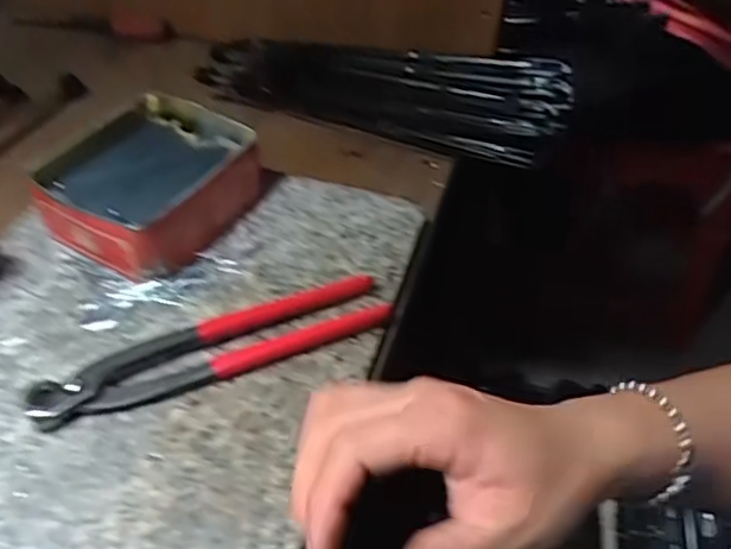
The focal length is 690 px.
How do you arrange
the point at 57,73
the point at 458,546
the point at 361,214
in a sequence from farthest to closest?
1. the point at 57,73
2. the point at 361,214
3. the point at 458,546

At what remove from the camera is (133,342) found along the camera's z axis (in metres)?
0.392

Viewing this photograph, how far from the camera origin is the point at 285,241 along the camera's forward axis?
0.457 m

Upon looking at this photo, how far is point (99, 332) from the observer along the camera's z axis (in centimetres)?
39.8

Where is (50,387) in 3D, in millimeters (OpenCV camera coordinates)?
(-163, 59, 357)

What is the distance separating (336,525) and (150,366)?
0.596ft

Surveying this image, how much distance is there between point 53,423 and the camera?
1.146 feet

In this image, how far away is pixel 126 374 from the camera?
1.235 ft

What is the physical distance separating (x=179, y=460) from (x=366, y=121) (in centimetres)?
34.2

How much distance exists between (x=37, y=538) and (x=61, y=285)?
0.161 metres

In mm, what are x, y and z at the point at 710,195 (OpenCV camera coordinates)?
(613, -140, 1227)

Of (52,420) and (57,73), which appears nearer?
(52,420)

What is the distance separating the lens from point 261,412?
1.198ft

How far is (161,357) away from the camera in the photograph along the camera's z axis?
381mm

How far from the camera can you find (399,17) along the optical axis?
70.3 centimetres

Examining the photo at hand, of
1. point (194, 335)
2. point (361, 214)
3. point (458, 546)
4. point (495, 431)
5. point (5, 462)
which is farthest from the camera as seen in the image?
point (361, 214)

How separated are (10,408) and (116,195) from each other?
5.70 inches

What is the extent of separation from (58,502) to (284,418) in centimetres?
11.3

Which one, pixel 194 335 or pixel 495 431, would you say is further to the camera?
pixel 194 335

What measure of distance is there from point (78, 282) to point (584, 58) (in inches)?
28.20

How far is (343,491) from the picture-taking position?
238 millimetres

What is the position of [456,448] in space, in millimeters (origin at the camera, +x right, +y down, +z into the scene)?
(32, 61, 241)

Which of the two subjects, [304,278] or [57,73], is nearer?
[304,278]
